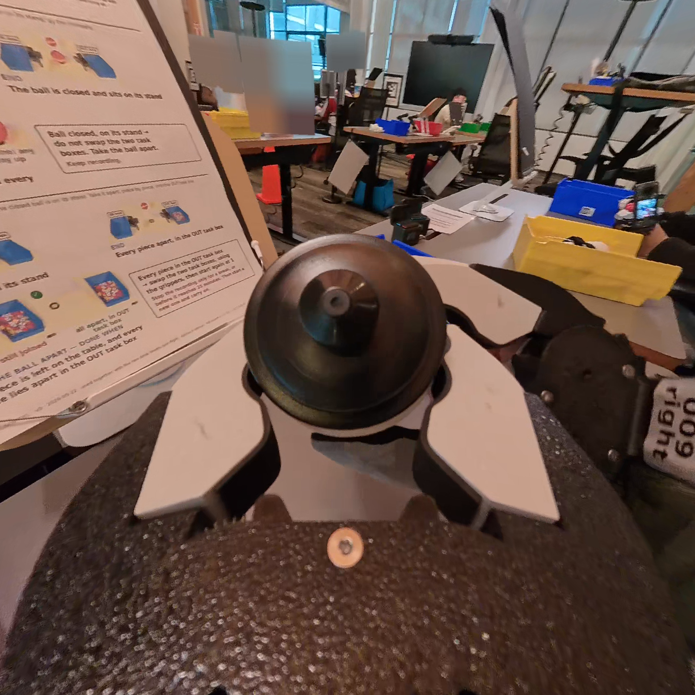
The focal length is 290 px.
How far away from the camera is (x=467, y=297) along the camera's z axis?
13.7 cm

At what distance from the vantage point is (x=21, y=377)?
220 millimetres

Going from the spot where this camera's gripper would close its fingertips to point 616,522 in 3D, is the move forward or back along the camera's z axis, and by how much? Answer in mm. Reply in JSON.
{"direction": "back", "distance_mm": 87}

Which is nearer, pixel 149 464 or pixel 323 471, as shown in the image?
pixel 149 464

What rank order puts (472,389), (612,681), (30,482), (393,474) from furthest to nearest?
(30,482) → (393,474) → (472,389) → (612,681)

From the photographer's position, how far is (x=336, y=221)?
299.6 cm

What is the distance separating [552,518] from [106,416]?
1.446ft

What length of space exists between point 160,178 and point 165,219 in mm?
40

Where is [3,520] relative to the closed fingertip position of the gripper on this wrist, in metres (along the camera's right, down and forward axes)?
(-0.312, 0.167, 0.121)

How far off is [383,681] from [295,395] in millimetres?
61

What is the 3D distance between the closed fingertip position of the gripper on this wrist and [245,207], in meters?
0.30

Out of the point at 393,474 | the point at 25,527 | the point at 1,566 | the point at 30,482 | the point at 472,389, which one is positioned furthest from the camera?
the point at 30,482

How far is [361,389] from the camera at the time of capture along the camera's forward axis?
8.6 cm

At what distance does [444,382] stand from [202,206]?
0.34 m

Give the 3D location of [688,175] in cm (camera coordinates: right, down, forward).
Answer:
(321.6, -162.6, 274.9)

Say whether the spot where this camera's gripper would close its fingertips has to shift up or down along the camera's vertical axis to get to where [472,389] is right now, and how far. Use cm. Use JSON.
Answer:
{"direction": "down", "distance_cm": 2.3}

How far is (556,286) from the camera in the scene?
0.14m

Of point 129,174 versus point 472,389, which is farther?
point 129,174

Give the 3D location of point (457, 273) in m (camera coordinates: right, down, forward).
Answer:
(0.052, -0.035, 0.137)

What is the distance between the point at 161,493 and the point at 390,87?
4848 mm

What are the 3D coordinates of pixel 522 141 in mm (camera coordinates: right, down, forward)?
(549, -645, 914)

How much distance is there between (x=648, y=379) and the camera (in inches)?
5.43

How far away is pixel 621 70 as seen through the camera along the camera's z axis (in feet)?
8.05

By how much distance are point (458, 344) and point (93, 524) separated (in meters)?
0.11

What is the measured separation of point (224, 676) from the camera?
3.7 cm

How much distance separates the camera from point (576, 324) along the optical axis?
140mm

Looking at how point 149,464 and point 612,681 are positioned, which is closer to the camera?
point 612,681
